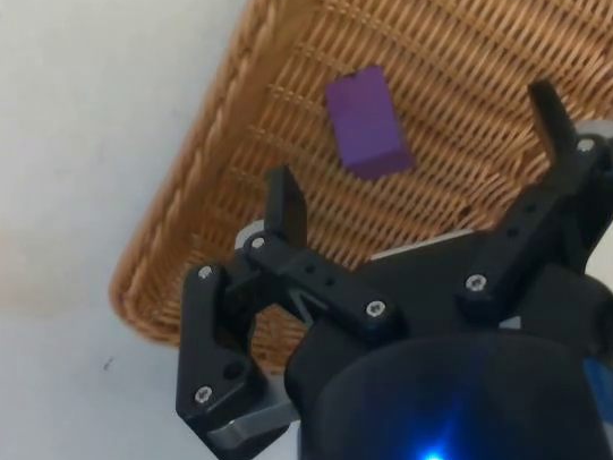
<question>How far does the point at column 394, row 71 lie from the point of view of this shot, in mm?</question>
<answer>Roughly 343 mm from the viewpoint.</answer>
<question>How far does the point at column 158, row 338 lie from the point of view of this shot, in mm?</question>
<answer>Roughly 371 mm from the viewpoint.</answer>
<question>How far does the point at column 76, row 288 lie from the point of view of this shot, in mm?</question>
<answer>Roughly 446 mm from the viewpoint.</answer>
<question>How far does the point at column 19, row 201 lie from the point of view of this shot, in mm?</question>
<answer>Roughly 406 mm from the viewpoint.</answer>
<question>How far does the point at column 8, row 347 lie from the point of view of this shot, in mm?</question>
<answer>Roughly 479 mm from the viewpoint.</answer>
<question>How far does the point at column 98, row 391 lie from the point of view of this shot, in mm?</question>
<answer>Roughly 506 mm from the viewpoint.</answer>
